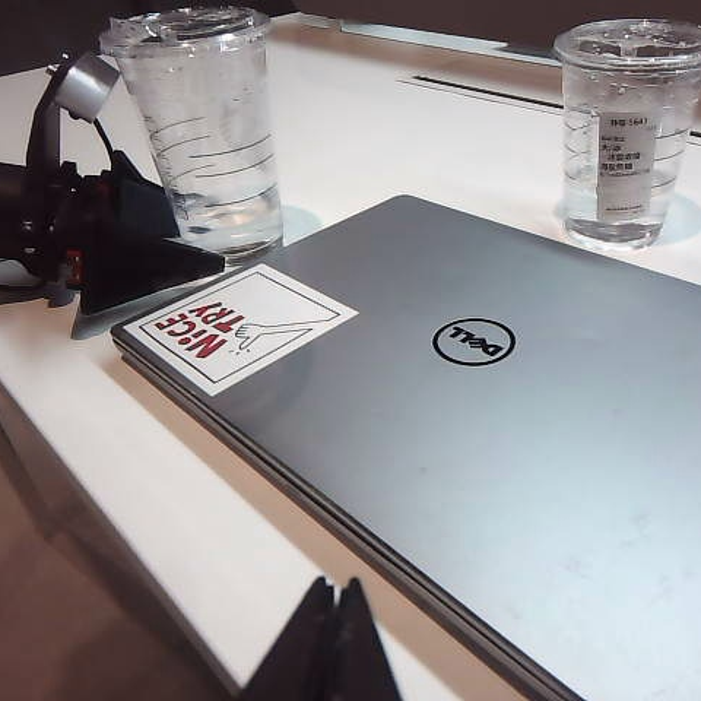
Could you tell me the side and height adjustment to line the gripper up with the cup seen at (633,72)?
right 12.6 centimeters and up 2.1 centimeters
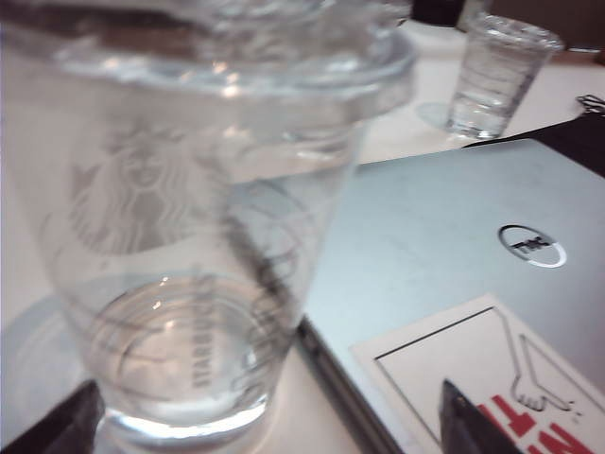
Could you tell me the side and height adjustment to line the gripper up with the cup seen at (507,52)?
right 18.4 centimeters and up 2.9 centimeters
